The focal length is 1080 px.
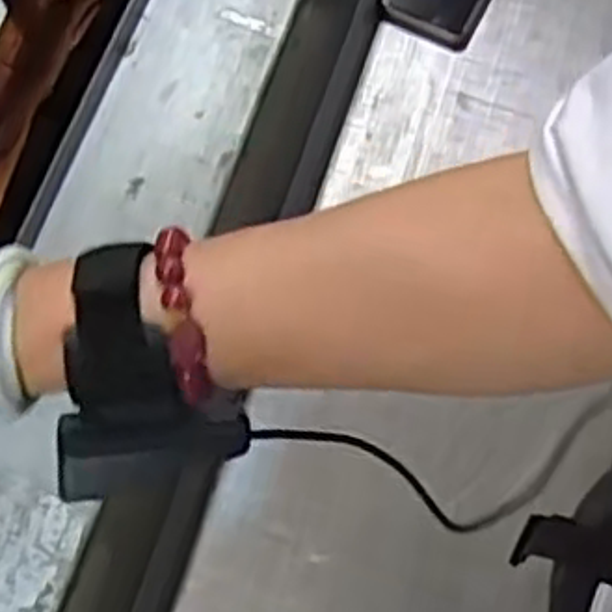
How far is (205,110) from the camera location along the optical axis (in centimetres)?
61.8

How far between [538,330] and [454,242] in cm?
3.9

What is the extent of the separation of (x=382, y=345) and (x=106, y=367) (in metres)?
0.09

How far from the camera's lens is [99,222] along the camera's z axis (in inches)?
23.71

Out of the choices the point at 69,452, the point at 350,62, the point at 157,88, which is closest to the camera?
the point at 69,452

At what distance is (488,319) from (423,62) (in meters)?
0.50

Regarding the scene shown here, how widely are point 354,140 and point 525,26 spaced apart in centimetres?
16.6

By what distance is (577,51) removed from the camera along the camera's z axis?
820mm

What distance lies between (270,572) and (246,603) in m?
0.02

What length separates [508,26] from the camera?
81.6 cm

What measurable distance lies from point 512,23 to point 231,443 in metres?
0.52

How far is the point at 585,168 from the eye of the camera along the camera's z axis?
333 mm

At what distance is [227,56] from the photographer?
626 mm

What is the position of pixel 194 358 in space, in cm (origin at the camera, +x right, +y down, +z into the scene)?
(-3.7, 1.7, 37.4)

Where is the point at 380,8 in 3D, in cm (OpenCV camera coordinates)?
(5.8, -22.9, 81.3)

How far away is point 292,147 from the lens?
0.83 m

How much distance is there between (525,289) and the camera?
1.140ft

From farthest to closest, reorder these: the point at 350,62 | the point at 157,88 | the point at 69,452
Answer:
the point at 350,62 → the point at 157,88 → the point at 69,452

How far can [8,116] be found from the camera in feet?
1.94

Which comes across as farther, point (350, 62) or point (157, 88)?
point (350, 62)

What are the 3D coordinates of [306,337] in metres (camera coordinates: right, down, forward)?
(0.000, 0.010, 0.364)
